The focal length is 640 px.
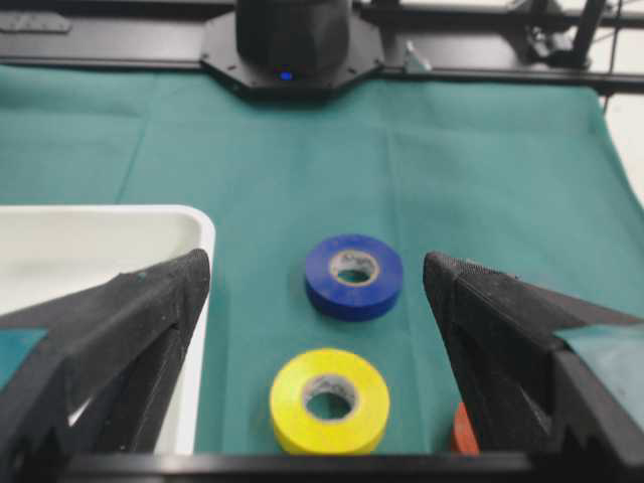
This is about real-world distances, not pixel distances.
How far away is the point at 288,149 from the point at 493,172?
197 mm

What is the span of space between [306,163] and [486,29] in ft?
1.234

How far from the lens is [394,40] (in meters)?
0.794

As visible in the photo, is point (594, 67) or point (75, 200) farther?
point (594, 67)

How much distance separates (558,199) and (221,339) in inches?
13.12

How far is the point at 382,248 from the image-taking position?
502mm

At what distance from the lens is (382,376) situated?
1.431 feet

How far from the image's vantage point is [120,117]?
2.132 ft

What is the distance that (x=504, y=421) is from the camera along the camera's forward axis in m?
0.127

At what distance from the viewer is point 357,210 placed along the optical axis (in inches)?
22.05

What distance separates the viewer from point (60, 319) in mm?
106

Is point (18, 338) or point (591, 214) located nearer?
point (18, 338)

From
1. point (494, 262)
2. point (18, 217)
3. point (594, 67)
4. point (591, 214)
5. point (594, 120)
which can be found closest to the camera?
point (18, 217)

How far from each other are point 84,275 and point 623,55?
0.681m

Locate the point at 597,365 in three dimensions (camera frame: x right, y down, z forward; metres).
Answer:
(0.041, 0.018, 0.091)

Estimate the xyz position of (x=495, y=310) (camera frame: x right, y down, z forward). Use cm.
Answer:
(3.4, 1.4, 11.9)

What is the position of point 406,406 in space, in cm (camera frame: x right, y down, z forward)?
(6.1, 11.1, 42.1)

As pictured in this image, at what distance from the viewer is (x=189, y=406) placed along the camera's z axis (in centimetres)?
36.8

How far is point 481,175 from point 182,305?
506 mm

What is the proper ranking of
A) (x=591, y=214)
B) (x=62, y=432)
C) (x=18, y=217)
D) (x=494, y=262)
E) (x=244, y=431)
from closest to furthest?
1. (x=62, y=432)
2. (x=244, y=431)
3. (x=18, y=217)
4. (x=494, y=262)
5. (x=591, y=214)

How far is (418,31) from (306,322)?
1.619 ft

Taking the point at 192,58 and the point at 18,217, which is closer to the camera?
the point at 18,217

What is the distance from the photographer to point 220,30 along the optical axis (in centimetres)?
75.4
